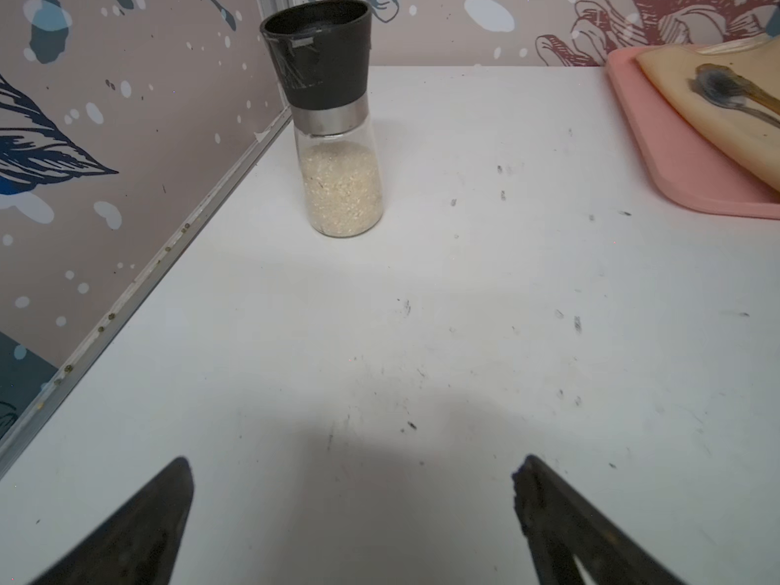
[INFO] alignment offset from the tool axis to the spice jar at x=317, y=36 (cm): 1.8 left, then 11.5 up
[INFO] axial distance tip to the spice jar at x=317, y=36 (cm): 13.6
